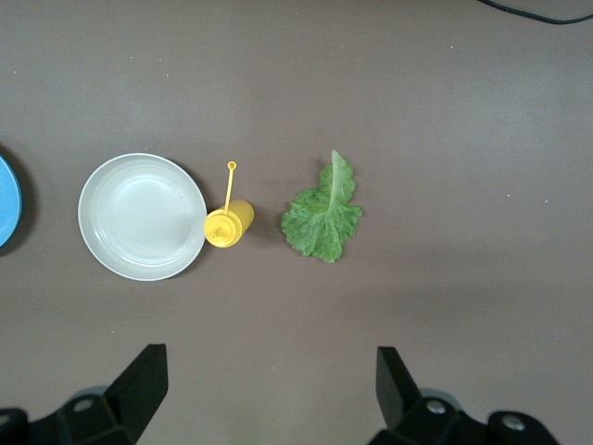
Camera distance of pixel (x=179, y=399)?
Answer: Close to 0.624 m.
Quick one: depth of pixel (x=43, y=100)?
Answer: 0.541 m.
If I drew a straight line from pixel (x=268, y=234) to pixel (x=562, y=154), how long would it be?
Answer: roughly 0.488 m
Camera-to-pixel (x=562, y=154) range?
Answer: Maybe 0.566 m.
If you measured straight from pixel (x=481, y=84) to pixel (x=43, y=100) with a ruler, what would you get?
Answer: ~0.671 m
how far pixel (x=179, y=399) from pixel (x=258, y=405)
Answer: About 0.140 m.
